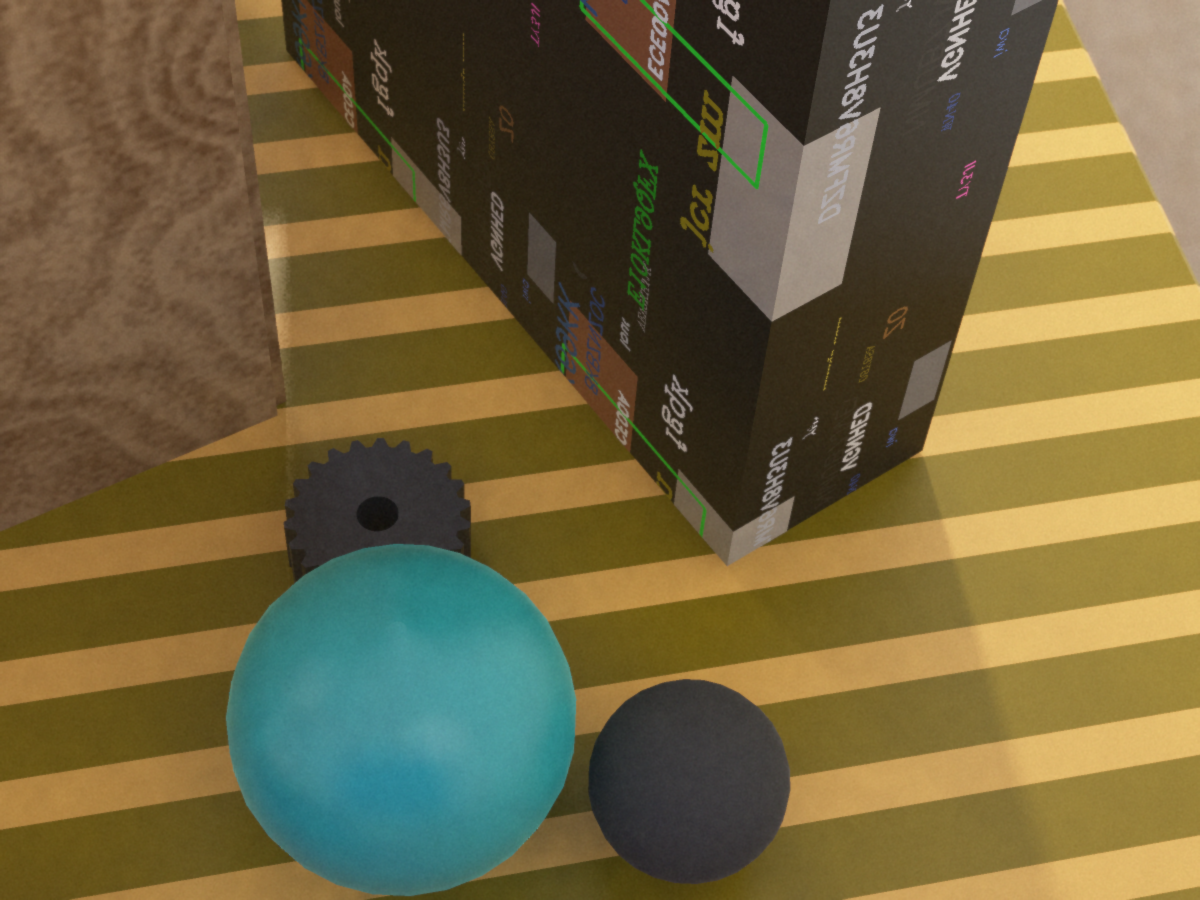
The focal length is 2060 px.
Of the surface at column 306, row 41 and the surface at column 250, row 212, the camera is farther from the surface at column 306, row 41.
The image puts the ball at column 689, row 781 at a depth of 38.6 cm.
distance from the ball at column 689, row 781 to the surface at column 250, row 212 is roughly 14.7 cm
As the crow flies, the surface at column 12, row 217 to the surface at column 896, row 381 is 18.5 cm.
